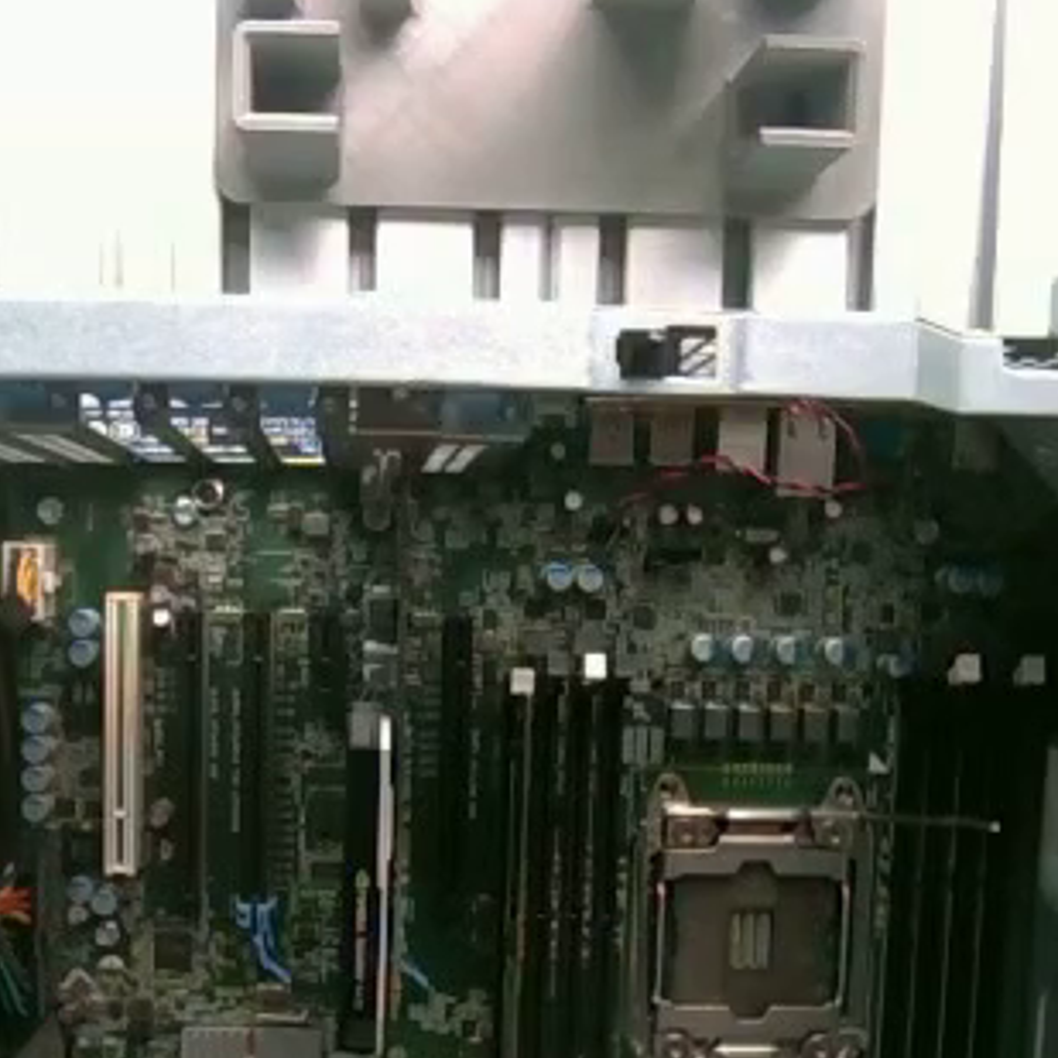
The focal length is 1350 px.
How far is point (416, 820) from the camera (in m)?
0.421
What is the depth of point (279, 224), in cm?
42.4
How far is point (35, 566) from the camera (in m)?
0.392
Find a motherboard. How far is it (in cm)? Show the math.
Pixel: (467, 796)
Edge pixels: (48, 939), (1014, 824)
Apparent size = sqrt((1014 - 48)^2 + (939 - 824)^2) = 973 px
Real size: about 30.6 cm
Depth = focal length * real size / apparent size = 1350 * 30.6 / 973 = 42.5 cm
